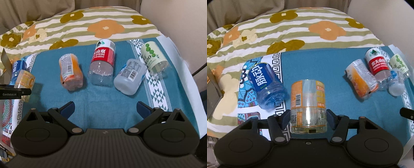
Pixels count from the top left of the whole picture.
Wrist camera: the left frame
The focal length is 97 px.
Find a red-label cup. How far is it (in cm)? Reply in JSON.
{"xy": [103, 62], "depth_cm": 21.8}
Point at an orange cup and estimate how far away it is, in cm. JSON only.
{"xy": [70, 73], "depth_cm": 20.7}
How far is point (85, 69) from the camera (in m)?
0.281
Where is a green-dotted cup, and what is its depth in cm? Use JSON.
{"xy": [154, 58], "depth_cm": 23.3}
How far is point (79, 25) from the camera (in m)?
0.717
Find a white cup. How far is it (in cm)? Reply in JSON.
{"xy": [130, 76], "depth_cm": 19.9}
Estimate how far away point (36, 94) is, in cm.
24.4
